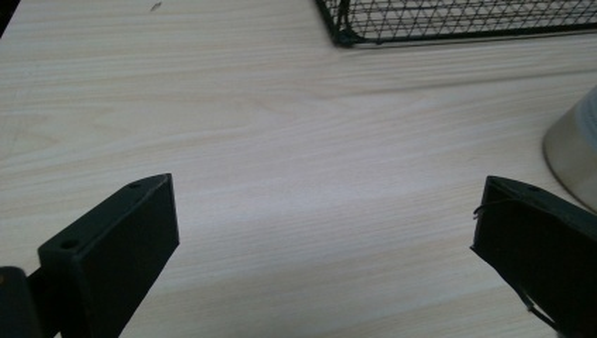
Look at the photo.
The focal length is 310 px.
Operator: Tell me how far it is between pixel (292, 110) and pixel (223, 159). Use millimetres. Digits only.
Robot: 59
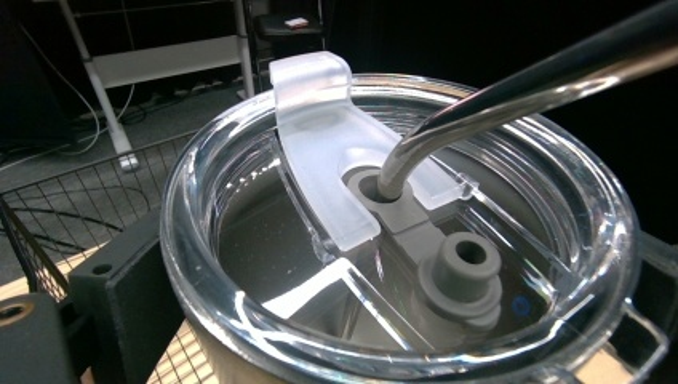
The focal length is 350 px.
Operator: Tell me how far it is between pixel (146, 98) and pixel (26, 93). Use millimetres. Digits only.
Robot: 727
